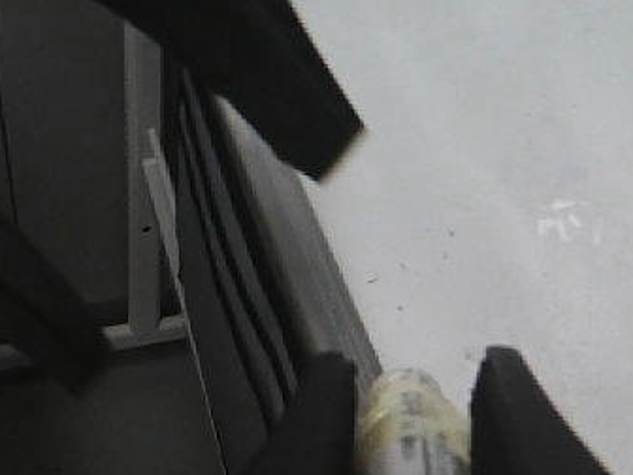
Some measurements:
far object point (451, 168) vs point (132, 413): point (132, 413)
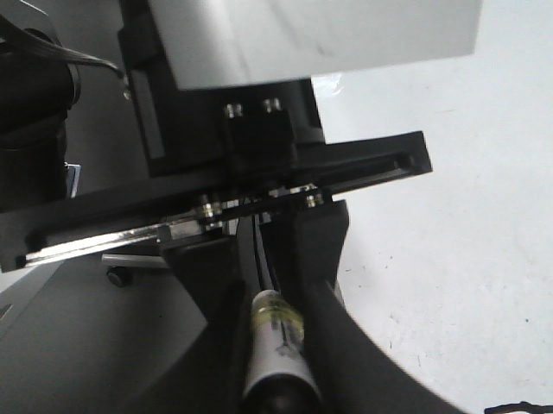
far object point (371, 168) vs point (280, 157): point (371, 168)
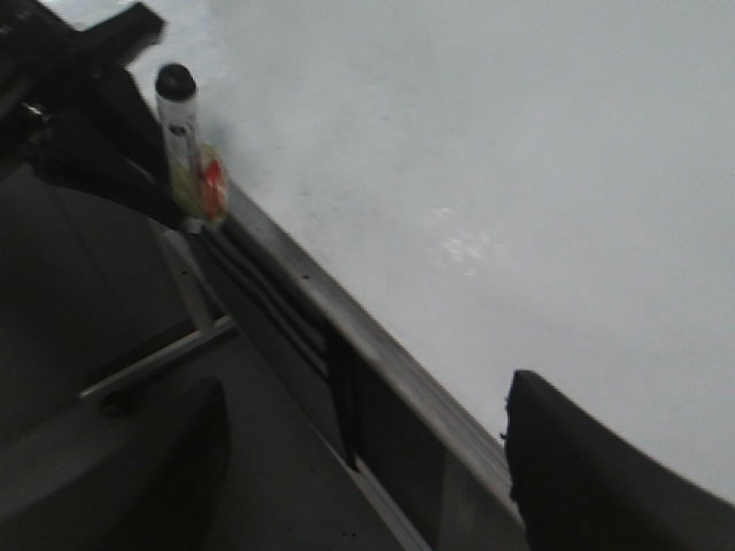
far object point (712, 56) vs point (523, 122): point (523, 122)
